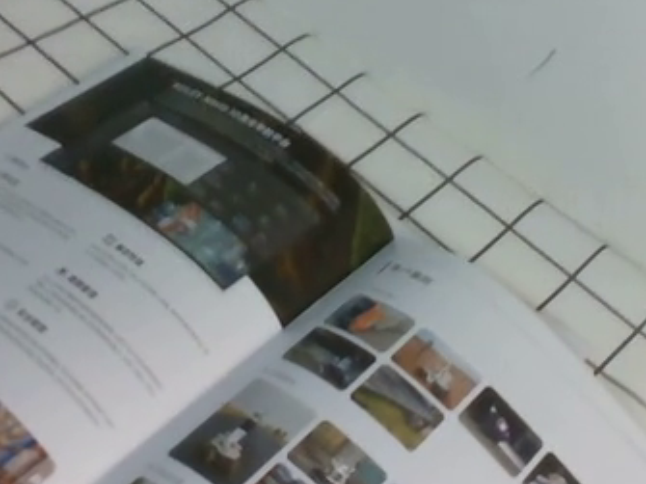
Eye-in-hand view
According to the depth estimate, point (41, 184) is 63.0 cm from the camera.
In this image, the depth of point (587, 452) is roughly 58.5 cm.
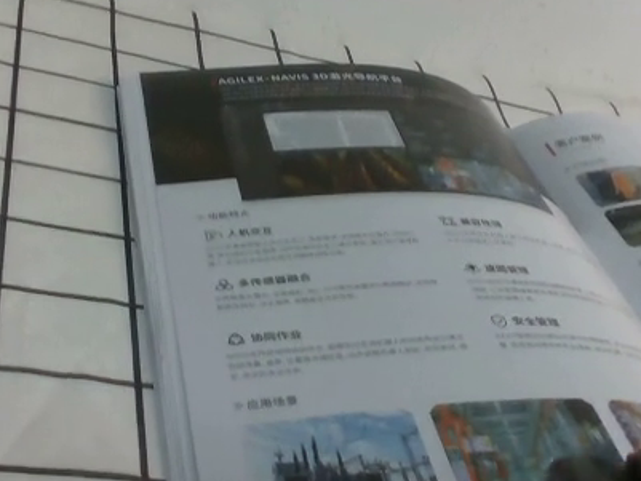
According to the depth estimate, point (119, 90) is 46.9 cm from the camera.
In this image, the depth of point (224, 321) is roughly 34.9 cm.
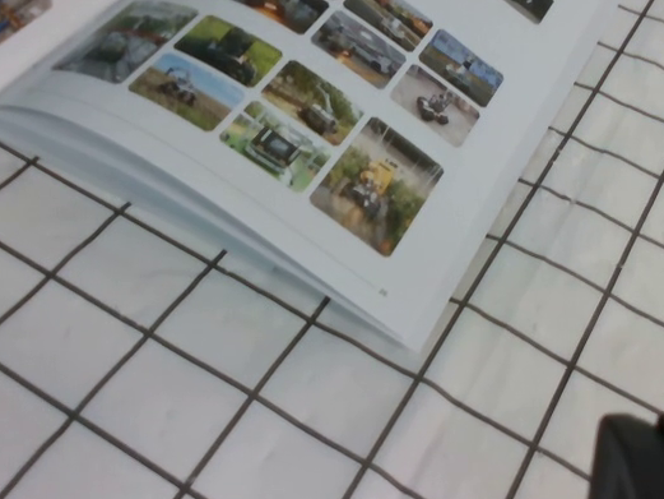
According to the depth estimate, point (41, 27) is 35.4 cm from the camera.
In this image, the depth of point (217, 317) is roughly 30.8 cm.
